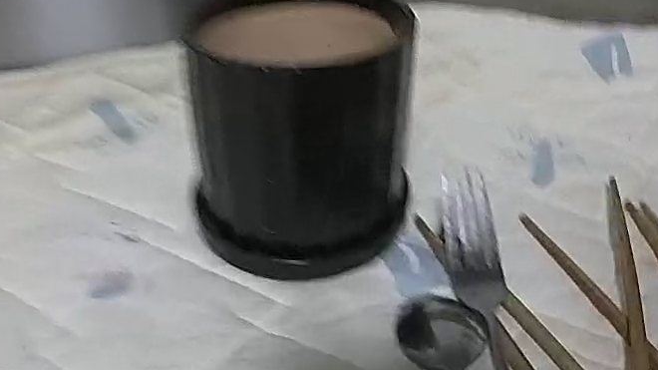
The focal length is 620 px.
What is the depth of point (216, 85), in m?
0.233
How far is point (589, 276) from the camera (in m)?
0.300
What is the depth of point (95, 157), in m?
0.356
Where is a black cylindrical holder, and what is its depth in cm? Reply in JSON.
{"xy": [300, 147], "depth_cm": 24.5}
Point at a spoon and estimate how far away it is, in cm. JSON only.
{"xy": [439, 331], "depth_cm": 27.3}
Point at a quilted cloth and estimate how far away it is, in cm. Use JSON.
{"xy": [1, 299], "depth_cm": 27.5}
